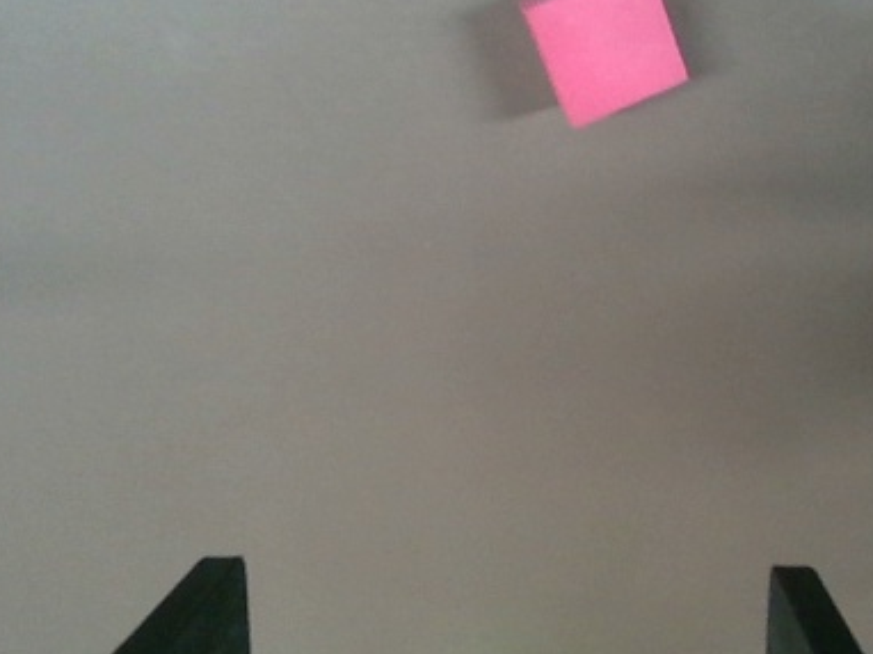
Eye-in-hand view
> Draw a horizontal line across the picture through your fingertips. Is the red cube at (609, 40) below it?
no
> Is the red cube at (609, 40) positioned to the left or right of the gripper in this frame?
right
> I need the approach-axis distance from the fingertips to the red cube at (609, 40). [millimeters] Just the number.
255
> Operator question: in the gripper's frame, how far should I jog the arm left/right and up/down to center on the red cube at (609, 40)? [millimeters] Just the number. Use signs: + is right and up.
(30, 150)
